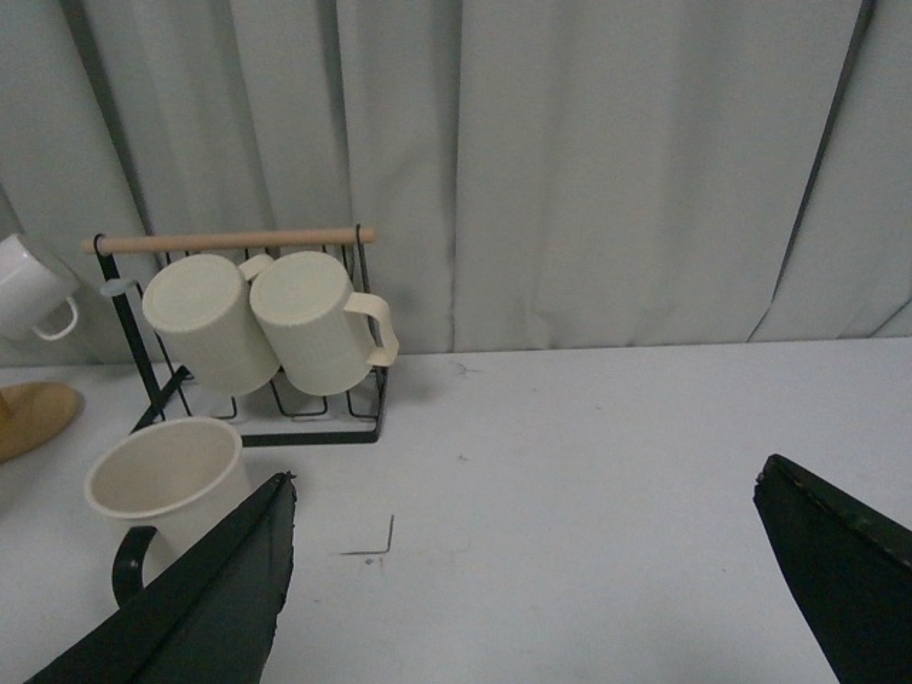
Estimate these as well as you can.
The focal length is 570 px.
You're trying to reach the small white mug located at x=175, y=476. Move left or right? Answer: Left
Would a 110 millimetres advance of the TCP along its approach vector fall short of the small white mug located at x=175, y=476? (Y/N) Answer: Y
